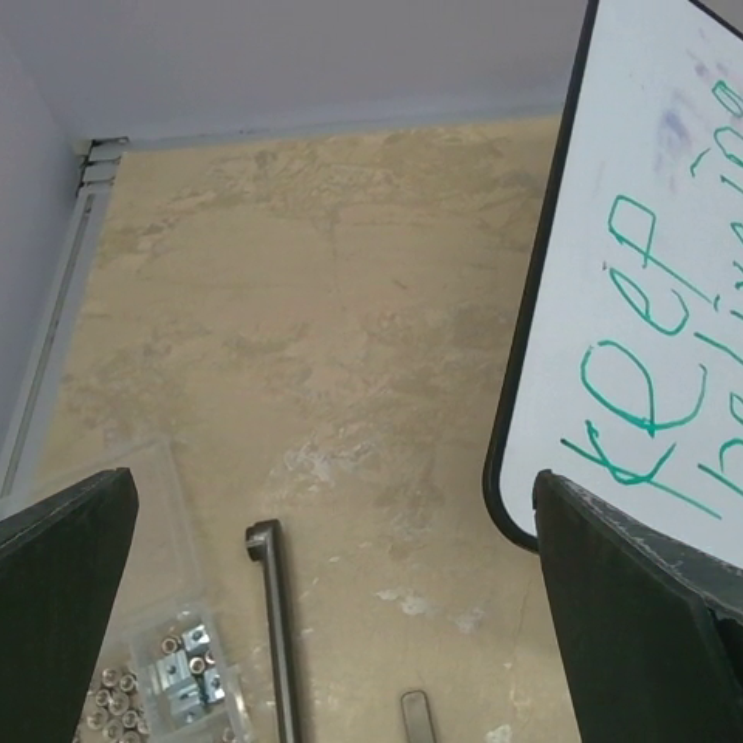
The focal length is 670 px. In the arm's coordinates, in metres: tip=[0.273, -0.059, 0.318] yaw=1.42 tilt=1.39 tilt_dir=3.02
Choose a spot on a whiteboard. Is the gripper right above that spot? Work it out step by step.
Whiteboard: pixel (719, 393)
Spot straight below the gripper: (418, 675)
Offset right in the picture ~ 0.169 m
Offset up in the picture ~ 0.116 m
Picture right, in the arm's axes = (cos(yaw), sin(yaw)) = (cos(1.42), sin(1.42)) = (0.150, 0.989)
Picture up, in the arm's axes = (-sin(yaw), cos(yaw)) = (-0.989, 0.150)
Move = offset right * picture right + offset up * picture up = 0.169 * (0.150, 0.989) + 0.116 * (-0.989, 0.150) = (-0.089, 0.185) m
Goal = tip + move = (0.273, -0.059) + (-0.089, 0.185) = (0.184, 0.126) m
Length of the move = sqrt((-0.089)**2 + 0.185**2) = 0.205 m
Lined up (within 0.02 m)? 0.205 >= 0.02, so no
